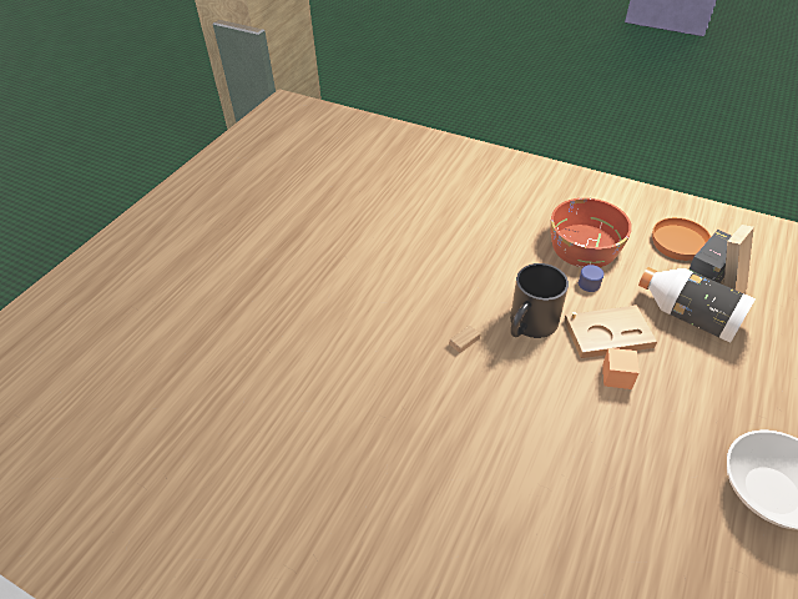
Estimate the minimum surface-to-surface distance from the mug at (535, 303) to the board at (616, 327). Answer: 0.7 centimetres
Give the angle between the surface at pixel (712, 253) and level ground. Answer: 0°
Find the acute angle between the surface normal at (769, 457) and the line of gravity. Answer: 37°
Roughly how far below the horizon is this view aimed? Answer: 47°
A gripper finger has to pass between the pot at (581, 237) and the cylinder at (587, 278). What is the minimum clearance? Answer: 1.2 centimetres
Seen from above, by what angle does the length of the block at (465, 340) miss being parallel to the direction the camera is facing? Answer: 50°
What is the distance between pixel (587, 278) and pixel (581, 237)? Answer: 11.7 centimetres
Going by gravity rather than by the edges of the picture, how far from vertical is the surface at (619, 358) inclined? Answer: 90°
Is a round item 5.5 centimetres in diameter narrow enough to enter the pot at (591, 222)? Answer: yes
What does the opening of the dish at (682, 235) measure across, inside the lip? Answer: 8.5 centimetres
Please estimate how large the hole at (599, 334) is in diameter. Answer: 3.4 centimetres
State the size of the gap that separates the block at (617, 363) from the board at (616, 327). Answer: 1.4 centimetres
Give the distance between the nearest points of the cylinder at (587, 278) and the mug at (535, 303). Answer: 6.2 centimetres
